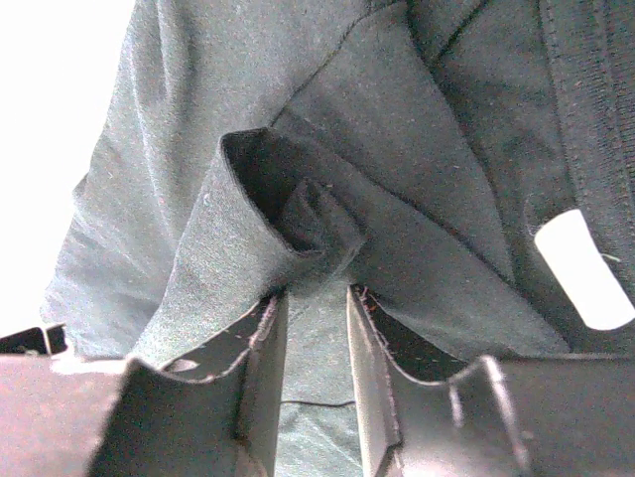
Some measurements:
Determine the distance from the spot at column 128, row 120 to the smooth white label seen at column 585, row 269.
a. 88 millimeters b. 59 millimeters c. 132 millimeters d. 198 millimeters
d. 198 millimeters

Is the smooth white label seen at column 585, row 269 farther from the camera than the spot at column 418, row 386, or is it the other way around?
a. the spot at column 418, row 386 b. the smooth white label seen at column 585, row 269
b. the smooth white label seen at column 585, row 269

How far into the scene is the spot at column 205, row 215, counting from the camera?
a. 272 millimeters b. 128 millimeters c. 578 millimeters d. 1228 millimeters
b. 128 millimeters

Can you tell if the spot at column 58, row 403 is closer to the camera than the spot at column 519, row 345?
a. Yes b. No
a. Yes

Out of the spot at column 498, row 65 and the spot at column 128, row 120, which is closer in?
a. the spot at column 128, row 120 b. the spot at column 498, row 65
b. the spot at column 498, row 65

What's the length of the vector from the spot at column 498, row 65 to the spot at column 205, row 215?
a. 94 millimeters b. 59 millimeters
a. 94 millimeters

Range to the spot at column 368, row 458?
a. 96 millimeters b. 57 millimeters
a. 96 millimeters

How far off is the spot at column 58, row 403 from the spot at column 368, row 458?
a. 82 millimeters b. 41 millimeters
a. 82 millimeters

